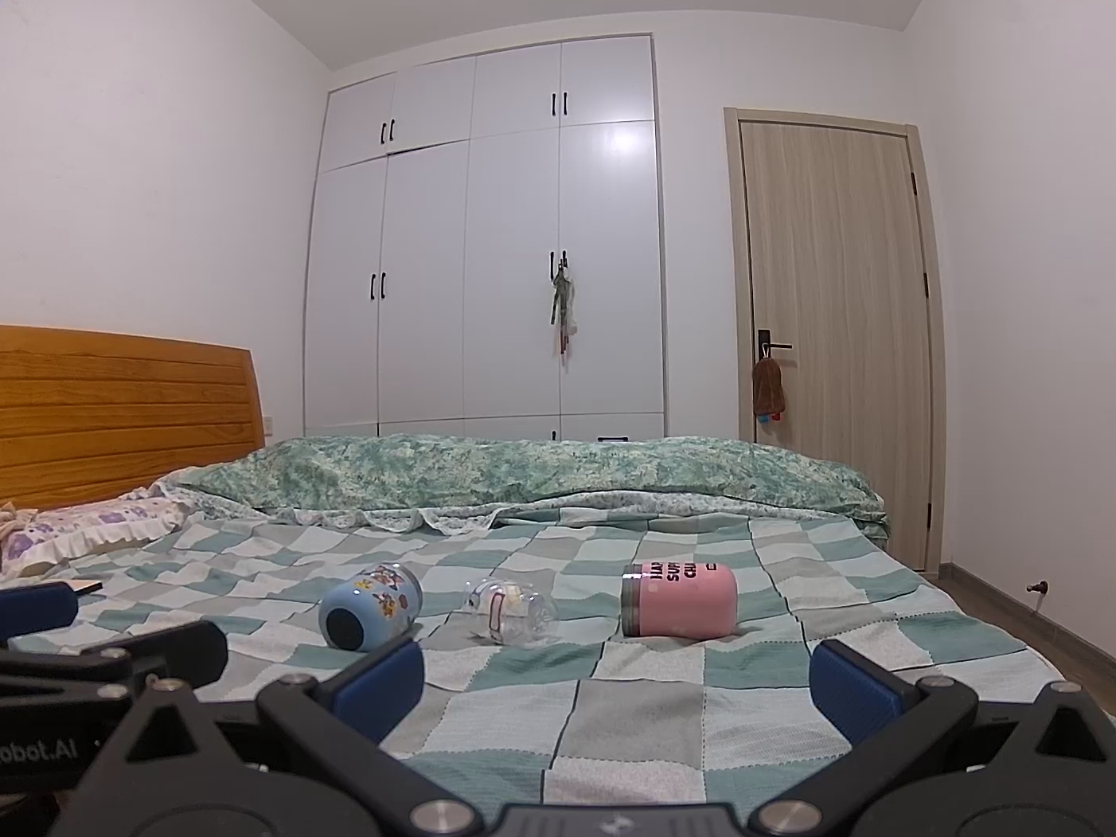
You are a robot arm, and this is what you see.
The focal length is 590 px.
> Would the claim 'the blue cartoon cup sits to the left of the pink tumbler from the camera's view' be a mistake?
No.
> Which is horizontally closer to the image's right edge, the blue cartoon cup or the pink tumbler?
The pink tumbler.
